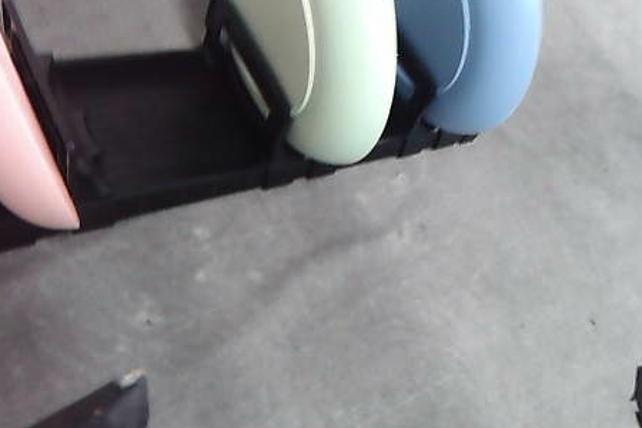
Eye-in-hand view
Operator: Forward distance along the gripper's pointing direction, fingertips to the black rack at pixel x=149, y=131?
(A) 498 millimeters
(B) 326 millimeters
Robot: (B)
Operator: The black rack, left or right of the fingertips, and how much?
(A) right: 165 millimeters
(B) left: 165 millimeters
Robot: (B)
